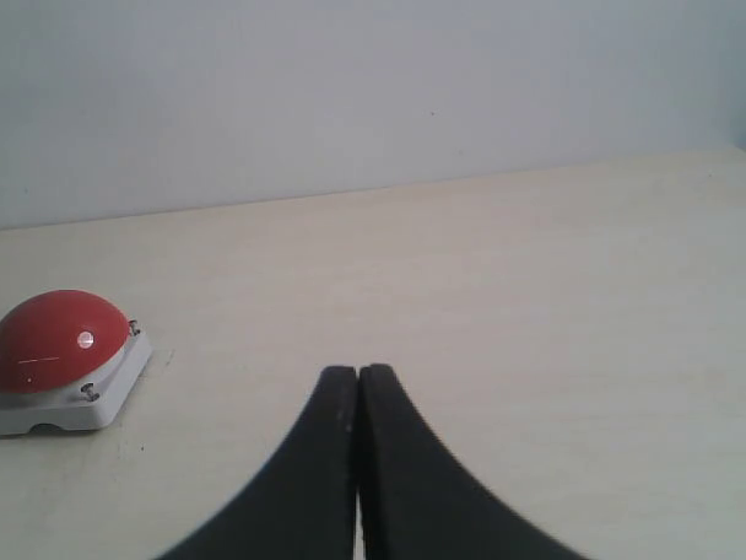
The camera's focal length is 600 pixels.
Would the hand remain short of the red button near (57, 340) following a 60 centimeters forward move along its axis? No.
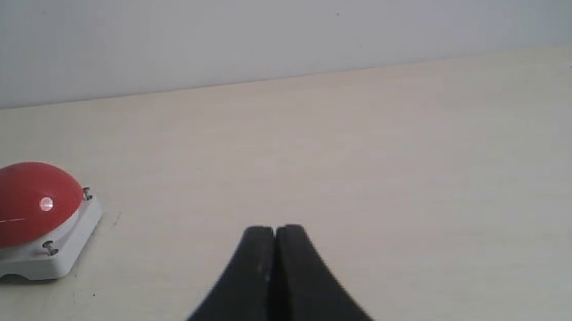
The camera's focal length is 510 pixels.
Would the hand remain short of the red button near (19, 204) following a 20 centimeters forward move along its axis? Yes.
